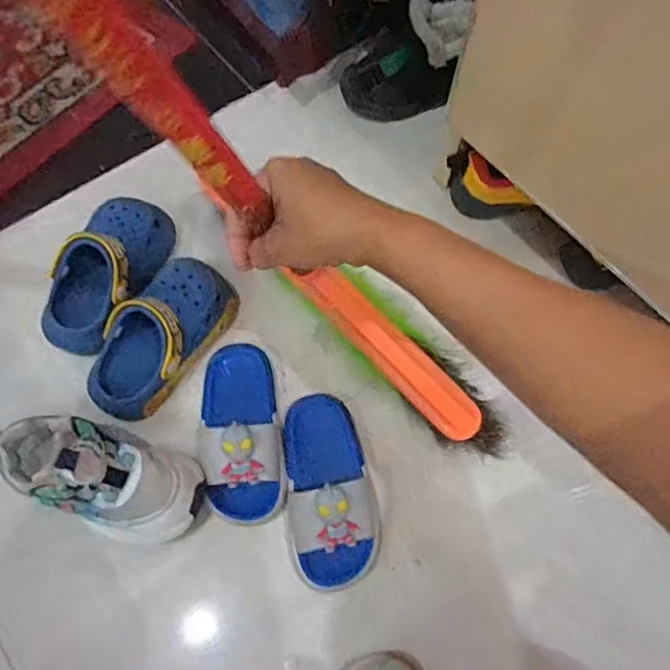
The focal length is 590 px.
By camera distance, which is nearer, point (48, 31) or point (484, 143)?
point (484, 143)

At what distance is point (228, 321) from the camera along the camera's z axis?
0.60 m

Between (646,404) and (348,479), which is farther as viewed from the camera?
(348,479)

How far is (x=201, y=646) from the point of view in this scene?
20.22 inches

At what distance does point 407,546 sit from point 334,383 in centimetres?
16.9

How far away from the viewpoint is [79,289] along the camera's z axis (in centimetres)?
57.9

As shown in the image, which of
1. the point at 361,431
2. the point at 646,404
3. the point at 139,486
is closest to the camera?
the point at 646,404

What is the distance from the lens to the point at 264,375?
587mm

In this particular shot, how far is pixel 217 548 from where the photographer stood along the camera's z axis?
0.54m

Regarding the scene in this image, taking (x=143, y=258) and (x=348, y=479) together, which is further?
(x=143, y=258)

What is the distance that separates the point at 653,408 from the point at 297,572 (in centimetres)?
37.1

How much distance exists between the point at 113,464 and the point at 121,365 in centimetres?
9.9

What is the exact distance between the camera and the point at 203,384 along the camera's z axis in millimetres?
587

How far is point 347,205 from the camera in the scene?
323mm

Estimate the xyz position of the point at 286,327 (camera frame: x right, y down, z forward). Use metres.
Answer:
(-0.052, -0.008, 0.624)

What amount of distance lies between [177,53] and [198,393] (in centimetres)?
45.0

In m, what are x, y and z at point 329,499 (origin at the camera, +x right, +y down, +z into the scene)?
(-0.005, 0.142, 0.507)

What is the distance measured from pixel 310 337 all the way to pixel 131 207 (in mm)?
231

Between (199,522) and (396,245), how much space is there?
351mm

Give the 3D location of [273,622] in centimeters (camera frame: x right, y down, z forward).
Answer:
(-5.4, 25.3, 52.0)

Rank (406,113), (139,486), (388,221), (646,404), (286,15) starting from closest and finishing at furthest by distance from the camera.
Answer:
(646,404), (388,221), (139,486), (286,15), (406,113)

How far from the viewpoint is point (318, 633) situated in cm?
51.0

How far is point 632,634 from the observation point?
50.9cm
